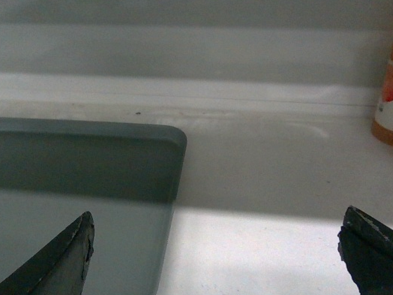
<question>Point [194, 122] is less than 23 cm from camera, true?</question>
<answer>no</answer>
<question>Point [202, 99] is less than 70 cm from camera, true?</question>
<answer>yes</answer>
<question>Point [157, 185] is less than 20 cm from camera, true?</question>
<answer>no</answer>
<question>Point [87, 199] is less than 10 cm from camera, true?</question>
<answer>no</answer>
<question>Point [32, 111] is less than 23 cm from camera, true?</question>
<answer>no</answer>
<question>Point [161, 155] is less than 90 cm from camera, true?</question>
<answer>yes</answer>
